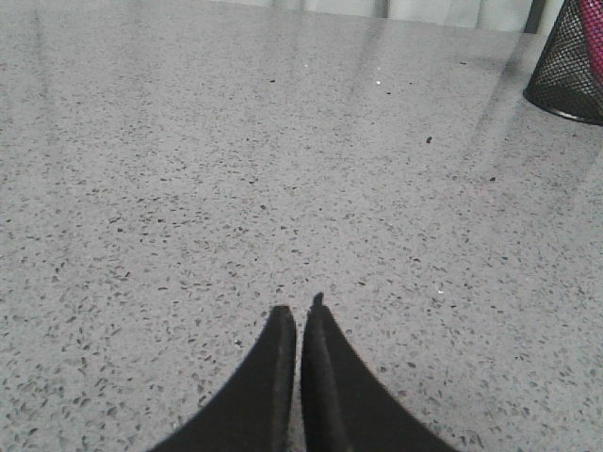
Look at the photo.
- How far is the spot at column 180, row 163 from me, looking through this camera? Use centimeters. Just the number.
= 25.8
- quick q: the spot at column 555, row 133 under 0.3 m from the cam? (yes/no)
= No
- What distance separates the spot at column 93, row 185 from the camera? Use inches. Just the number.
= 9.0
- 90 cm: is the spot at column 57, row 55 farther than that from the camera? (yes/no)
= No
